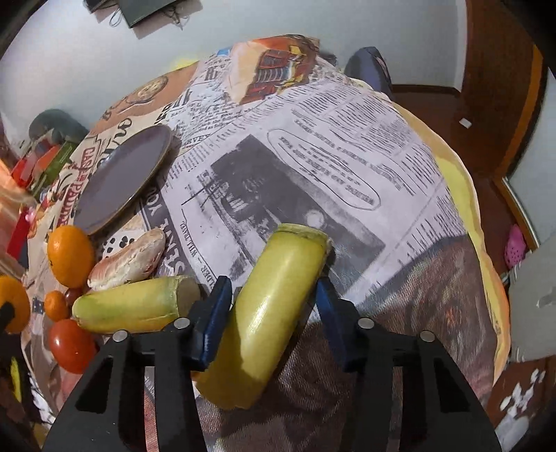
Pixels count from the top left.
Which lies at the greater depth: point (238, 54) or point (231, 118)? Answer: My answer is point (238, 54).
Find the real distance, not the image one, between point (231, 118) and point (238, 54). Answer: Approximately 11.0 inches.
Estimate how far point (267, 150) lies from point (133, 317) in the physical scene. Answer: About 7.0 inches, straight-line.
